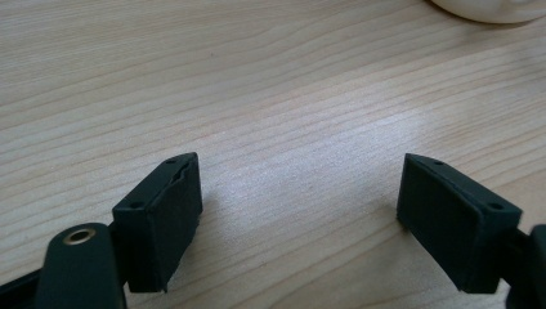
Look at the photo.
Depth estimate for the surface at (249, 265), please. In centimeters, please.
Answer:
Somewhere near 9.5 cm.
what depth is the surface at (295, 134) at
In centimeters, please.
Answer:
Roughly 12.1 cm from the viewpoint.
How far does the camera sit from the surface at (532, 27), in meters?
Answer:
Depth: 0.156 m.
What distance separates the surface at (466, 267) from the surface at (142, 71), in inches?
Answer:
Close to 5.8 in.
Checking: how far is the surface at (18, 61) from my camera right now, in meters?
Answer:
It's about 0.140 m away.
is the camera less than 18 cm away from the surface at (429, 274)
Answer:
Yep.
